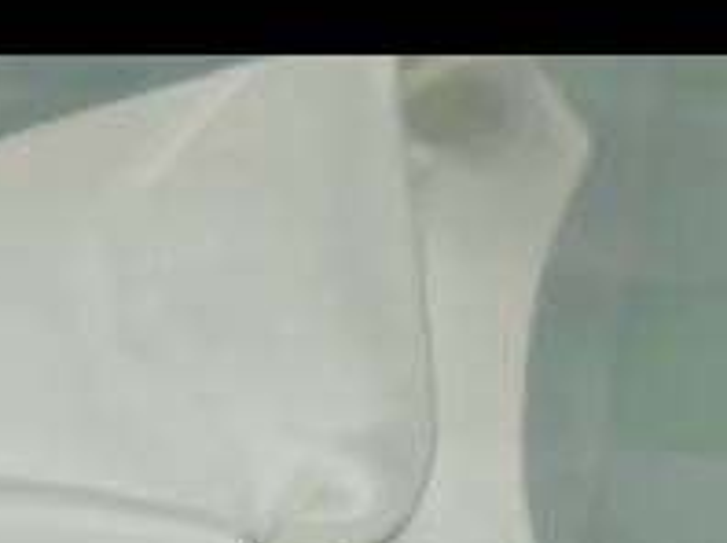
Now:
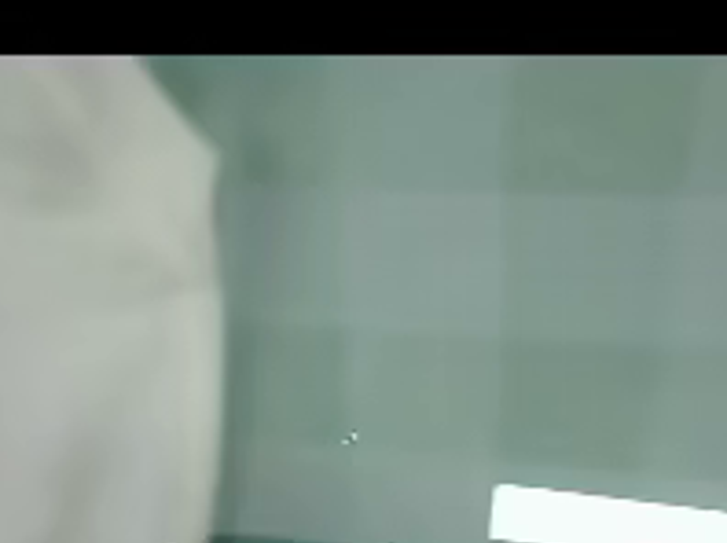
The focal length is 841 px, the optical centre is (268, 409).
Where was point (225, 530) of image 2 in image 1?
out of view
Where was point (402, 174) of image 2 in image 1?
out of view
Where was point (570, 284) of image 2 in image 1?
out of view
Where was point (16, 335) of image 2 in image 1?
out of view
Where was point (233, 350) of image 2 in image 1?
out of view
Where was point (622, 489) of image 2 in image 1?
out of view
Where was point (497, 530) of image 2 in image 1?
out of view
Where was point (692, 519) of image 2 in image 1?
out of view
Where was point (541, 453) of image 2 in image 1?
out of view
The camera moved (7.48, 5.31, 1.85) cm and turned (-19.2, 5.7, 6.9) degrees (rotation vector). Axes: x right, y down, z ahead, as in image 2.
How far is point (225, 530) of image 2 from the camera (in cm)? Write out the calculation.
In image 1: out of view, so can't triangulate
Depth ≈ 28.1 cm
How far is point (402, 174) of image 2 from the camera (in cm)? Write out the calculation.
In image 1: out of view, so can't triangulate
Depth ≈ 22.0 cm
